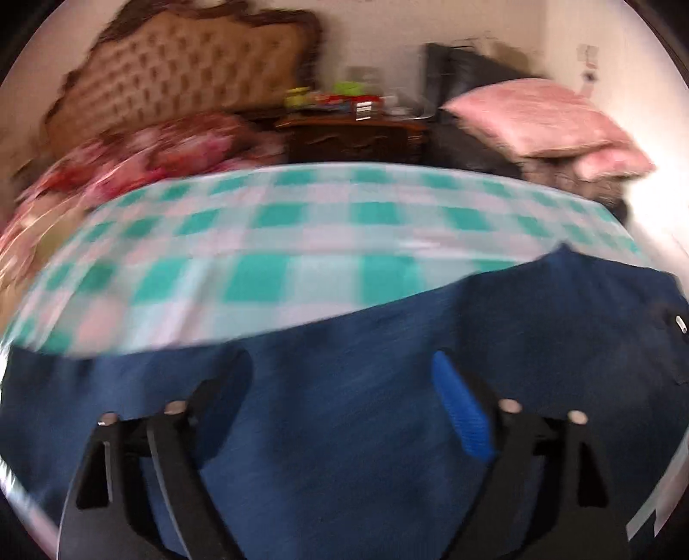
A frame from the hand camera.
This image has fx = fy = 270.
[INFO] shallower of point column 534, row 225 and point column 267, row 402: Point column 267, row 402
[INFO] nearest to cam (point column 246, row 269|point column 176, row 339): Point column 176, row 339
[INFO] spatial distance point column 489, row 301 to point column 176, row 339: 24.1 cm
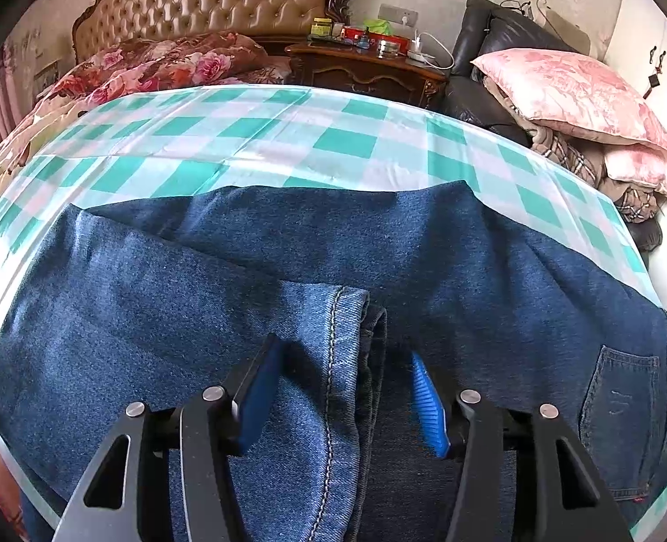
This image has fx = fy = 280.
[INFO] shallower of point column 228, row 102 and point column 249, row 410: Point column 249, row 410
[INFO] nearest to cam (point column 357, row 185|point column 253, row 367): Point column 253, row 367
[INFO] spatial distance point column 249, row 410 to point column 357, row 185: 18.9 cm
